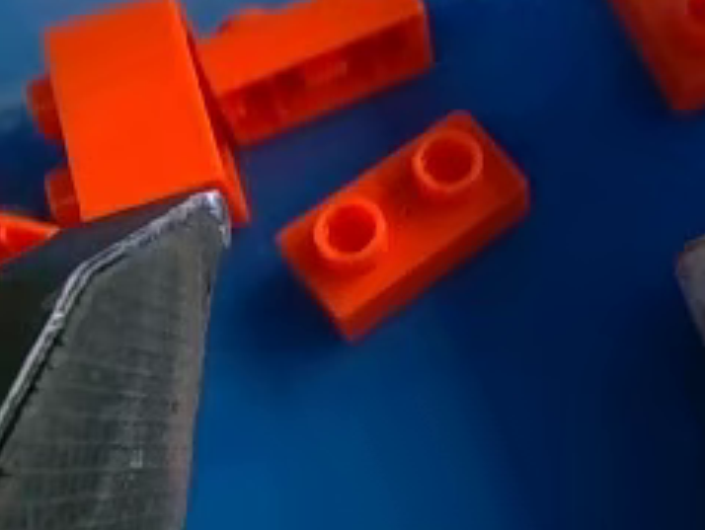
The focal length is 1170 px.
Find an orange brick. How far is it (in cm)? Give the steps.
Pixel: (445, 193)
Edge pixels: (311, 290), (503, 151)
Size in the image = √((503 - 311)² + (290 - 151)²) = 237 px
True size ≈ 3.1 cm
Depth = focal length × true size / size in the image = 1170 × 3.1 / 237 = 15.3 cm
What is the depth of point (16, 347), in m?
0.07
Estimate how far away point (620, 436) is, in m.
0.14
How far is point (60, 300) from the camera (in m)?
0.07
